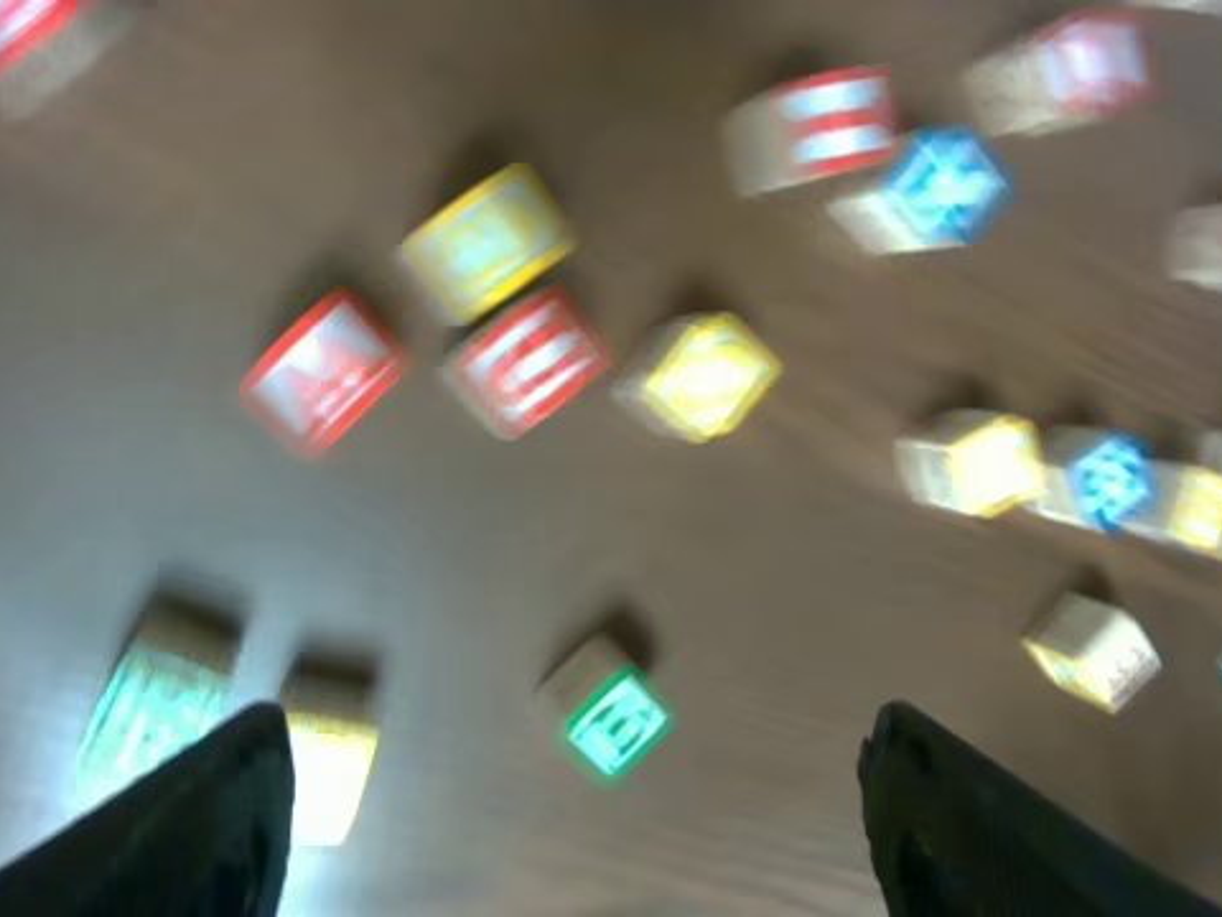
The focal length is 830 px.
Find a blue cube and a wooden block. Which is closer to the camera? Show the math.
Blue cube: at (948, 189), depth ~ 28.2 cm
Wooden block: at (1088, 645), depth ~ 33.5 cm
Compare the depths: 28.2 < 33.5
Answer: blue cube
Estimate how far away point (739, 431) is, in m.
0.306
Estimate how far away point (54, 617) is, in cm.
24.8
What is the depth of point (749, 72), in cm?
28.9
